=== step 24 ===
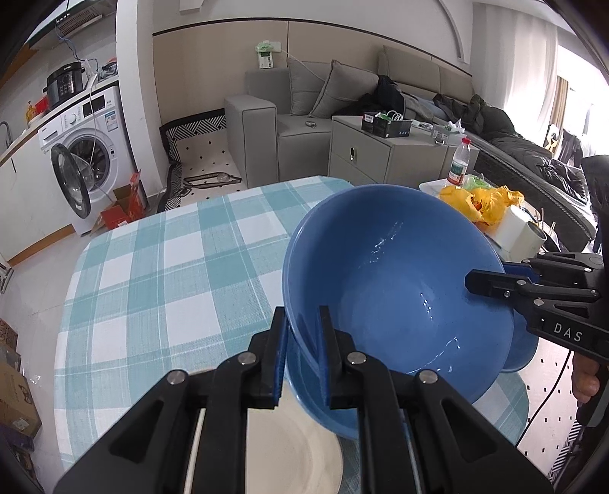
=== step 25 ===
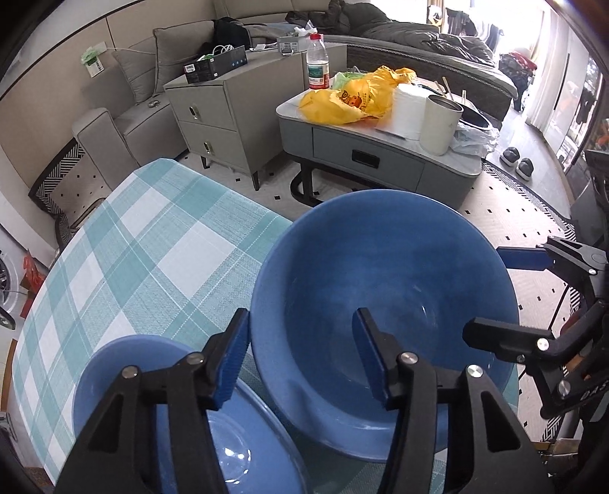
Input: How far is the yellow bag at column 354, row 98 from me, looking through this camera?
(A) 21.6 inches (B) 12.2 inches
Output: (A) 21.6 inches
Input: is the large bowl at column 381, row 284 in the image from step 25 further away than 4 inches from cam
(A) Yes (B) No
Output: (A) Yes
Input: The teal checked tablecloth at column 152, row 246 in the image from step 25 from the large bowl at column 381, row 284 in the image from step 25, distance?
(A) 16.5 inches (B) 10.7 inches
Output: (B) 10.7 inches
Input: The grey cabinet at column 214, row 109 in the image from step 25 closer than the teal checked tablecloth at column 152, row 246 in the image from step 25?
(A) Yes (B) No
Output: (B) No
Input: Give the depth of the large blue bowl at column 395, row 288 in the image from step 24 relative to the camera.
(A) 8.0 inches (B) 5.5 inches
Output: (A) 8.0 inches
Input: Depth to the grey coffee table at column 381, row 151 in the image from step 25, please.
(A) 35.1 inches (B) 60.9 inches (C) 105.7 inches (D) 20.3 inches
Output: (D) 20.3 inches
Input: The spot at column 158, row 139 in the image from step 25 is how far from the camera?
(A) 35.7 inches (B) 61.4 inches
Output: (A) 35.7 inches
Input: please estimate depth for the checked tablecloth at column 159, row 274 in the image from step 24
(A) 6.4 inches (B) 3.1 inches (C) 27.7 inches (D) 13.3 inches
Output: (D) 13.3 inches
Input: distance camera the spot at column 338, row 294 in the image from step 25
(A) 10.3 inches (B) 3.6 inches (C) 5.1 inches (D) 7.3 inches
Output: (D) 7.3 inches
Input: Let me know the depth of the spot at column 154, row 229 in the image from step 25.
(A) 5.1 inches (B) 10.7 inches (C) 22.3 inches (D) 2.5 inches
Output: (B) 10.7 inches
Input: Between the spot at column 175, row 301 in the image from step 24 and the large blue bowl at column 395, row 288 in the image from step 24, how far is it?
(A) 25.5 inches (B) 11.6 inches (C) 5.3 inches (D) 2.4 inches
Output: (B) 11.6 inches
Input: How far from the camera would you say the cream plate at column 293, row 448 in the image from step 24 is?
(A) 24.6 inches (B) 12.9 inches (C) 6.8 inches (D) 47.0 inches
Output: (C) 6.8 inches
